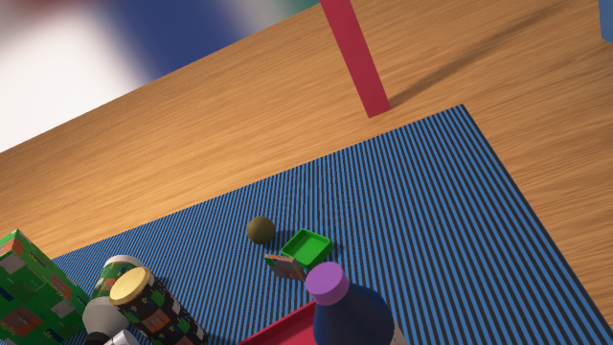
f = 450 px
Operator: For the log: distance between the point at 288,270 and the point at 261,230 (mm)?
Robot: 95
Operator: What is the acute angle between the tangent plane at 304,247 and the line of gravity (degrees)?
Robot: 90
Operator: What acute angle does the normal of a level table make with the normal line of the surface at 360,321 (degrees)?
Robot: 61
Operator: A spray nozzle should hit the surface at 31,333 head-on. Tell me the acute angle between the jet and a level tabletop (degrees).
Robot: 0
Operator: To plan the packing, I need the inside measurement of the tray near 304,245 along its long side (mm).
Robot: 60
